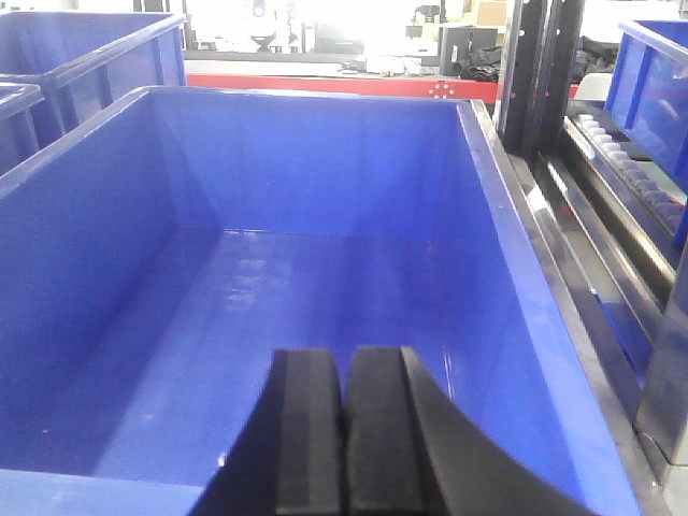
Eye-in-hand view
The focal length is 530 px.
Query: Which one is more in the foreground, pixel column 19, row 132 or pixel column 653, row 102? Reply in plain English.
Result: That's pixel column 19, row 132.
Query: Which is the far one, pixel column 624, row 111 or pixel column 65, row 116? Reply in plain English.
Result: Pixel column 624, row 111 is more distant.
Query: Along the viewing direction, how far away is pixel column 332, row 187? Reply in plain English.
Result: 0.598 metres from the camera.
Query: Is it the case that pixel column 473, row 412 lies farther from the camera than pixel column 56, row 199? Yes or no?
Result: No.
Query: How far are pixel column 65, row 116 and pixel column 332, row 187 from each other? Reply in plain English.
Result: Estimated: 0.328 metres.
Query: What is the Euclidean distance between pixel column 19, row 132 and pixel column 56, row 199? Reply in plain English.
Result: About 0.205 metres.
